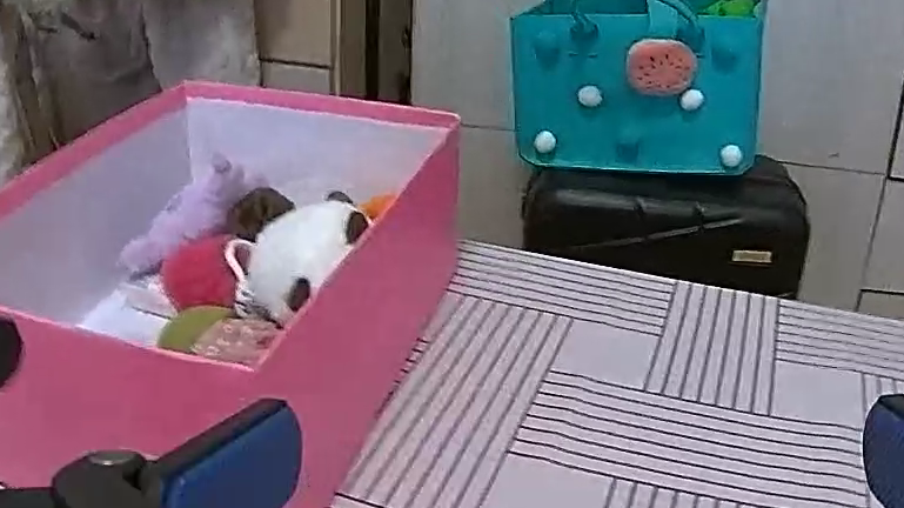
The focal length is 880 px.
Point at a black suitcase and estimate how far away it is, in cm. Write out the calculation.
Pixel: (725, 231)
Opposite edges: (528, 186), (807, 232)
Apparent size = √((807 − 528)² + (232 − 186)²) = 283 px
Actual size ≈ 34.9 cm
Depth = focal length × actual size / apparent size = 880 × 34.9 / 283 = 108.5 cm
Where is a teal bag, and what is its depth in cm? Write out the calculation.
Pixel: (628, 72)
Opposite edges: (512, 18), (761, 34)
Apparent size = √((761 − 512)² + (34 − 18)²) = 250 px
Actual size ≈ 29.5 cm
Depth = focal length × actual size / apparent size = 880 × 29.5 / 250 = 103.8 cm
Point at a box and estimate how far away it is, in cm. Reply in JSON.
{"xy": [34, 252], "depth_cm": 41.5}
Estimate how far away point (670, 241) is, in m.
1.054
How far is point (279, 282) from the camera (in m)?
0.411
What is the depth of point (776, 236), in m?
1.050
